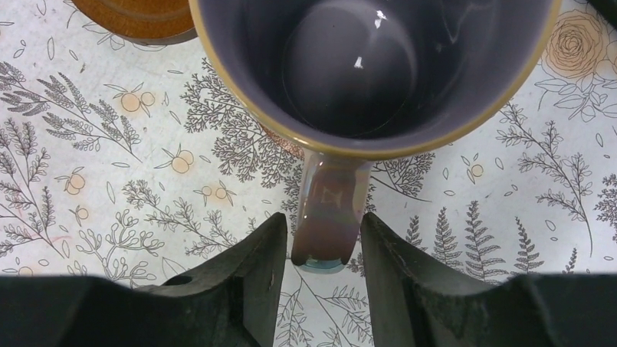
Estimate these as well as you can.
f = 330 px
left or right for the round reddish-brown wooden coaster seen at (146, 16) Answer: Left.
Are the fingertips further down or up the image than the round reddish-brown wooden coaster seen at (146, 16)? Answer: Down.
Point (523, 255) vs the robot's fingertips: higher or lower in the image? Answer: Lower.
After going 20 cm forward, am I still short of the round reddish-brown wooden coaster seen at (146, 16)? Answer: No.
